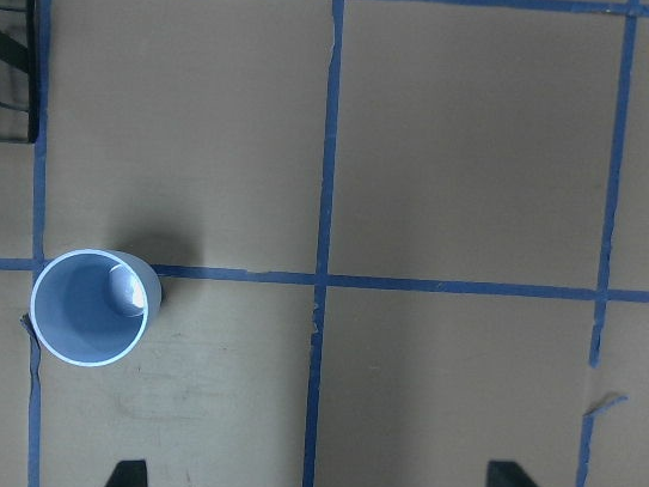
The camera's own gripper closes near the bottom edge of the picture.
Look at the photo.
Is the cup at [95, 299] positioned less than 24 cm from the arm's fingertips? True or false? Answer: false
